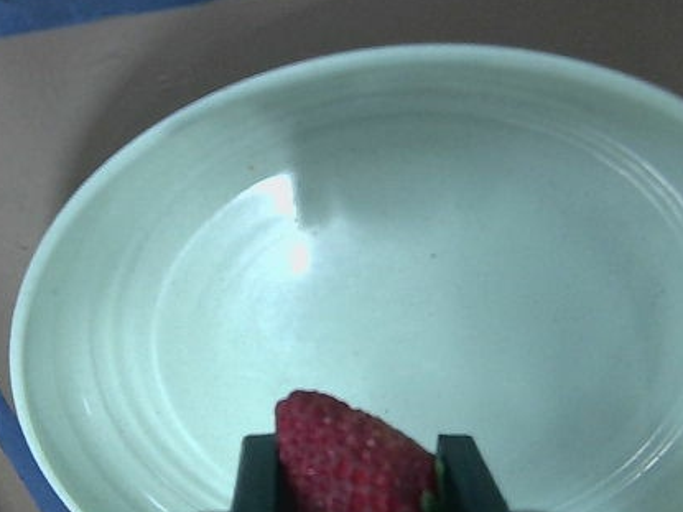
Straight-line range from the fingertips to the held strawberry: 0.025 m.
